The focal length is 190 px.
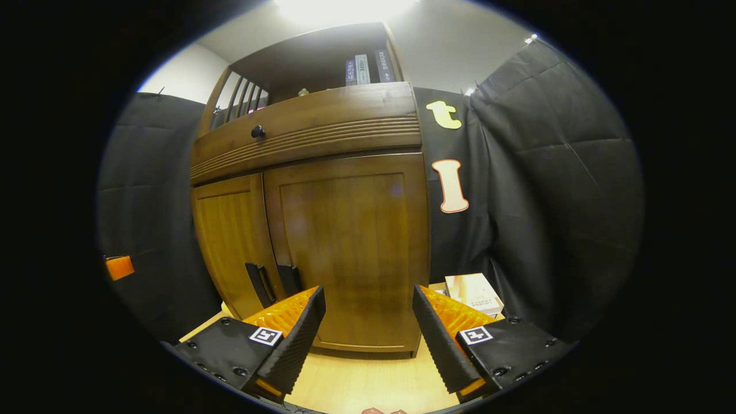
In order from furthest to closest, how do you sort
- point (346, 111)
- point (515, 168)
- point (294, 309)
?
point (515, 168) > point (346, 111) > point (294, 309)

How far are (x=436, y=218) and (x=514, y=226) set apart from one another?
9.62 inches

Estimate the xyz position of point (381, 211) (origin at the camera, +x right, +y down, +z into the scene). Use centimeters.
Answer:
(1.0, 0.0, 14.3)

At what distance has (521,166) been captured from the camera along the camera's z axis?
1.171ft

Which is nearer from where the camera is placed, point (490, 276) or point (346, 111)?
point (346, 111)

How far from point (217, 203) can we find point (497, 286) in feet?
2.315

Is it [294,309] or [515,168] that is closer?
[294,309]

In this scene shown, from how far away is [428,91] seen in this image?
47.9cm

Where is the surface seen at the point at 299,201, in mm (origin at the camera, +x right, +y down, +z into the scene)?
(-60, -10, 151)

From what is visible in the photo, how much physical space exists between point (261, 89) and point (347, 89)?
363 millimetres

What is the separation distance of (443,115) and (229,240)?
2.116 ft

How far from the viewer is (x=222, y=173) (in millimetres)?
157

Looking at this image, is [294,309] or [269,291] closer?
[294,309]

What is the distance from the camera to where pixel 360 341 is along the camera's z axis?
0.578 ft

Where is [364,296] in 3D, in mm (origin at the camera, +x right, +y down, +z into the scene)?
(-5, 93, 160)

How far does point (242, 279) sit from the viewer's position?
18.1 cm

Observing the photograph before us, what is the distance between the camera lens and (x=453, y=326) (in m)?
0.072

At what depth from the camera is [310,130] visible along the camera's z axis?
0.137 meters

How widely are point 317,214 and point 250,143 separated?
0.364 feet

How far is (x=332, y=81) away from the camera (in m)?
0.311

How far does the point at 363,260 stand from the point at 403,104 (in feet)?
0.503

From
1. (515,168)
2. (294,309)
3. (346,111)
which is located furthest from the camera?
(515,168)

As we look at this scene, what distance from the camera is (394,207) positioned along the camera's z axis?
14.0 cm
